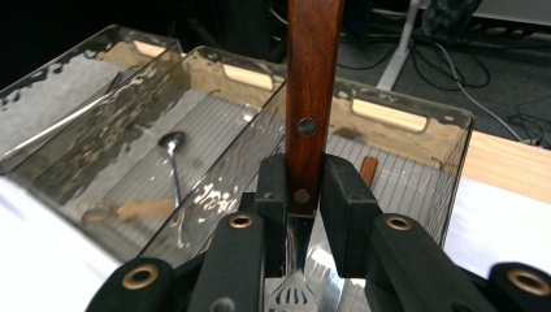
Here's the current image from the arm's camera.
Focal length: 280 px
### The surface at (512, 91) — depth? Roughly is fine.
It's 129 centimeters away.

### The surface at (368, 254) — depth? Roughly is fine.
It's 7 centimeters away.

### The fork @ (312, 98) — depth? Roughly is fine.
It's 8 centimeters away.

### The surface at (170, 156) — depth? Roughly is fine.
It's 37 centimeters away.

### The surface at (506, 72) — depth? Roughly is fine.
It's 137 centimeters away.

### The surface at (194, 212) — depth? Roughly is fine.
It's 26 centimeters away.

